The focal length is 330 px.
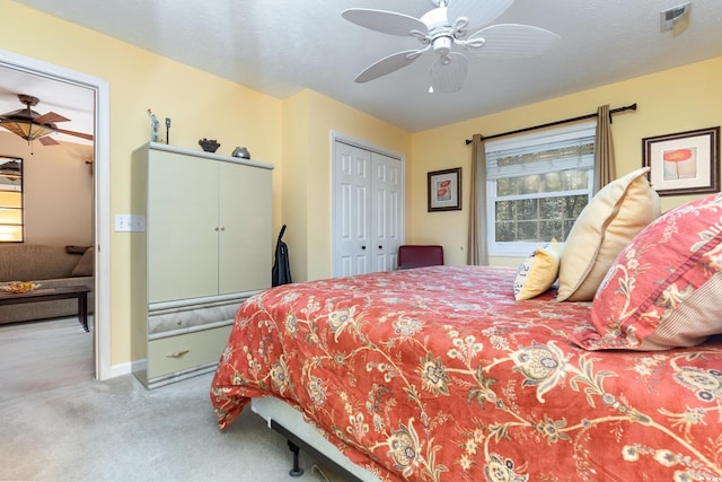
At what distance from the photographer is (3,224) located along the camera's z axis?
4.75m

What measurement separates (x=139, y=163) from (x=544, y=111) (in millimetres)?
3921

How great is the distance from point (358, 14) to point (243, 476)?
2151 mm

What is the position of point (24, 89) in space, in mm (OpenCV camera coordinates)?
(-3265, -1466, 3238)

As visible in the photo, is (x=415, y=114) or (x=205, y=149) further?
(x=415, y=114)

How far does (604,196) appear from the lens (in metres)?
1.11

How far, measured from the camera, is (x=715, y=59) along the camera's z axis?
277cm

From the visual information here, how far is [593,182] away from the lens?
10.8ft

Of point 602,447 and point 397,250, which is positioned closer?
point 602,447

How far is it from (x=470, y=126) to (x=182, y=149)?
3.29 m

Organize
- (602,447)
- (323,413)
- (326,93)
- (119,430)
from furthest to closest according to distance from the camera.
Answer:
(326,93), (119,430), (323,413), (602,447)

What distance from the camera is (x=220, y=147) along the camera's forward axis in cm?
313

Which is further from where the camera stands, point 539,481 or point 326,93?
point 326,93

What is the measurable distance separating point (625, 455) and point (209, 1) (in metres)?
2.82

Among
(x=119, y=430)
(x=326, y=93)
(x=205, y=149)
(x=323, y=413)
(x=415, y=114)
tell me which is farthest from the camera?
(x=415, y=114)

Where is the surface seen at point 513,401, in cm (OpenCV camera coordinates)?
(33, 35, 73)

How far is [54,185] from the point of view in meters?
5.13

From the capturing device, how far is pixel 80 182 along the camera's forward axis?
5.34 metres

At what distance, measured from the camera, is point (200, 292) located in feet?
8.41

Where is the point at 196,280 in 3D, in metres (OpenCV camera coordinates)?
(-1.25, 0.30, 2.54)

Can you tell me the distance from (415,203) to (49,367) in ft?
13.7

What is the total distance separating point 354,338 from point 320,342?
161mm

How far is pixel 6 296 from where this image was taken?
317cm
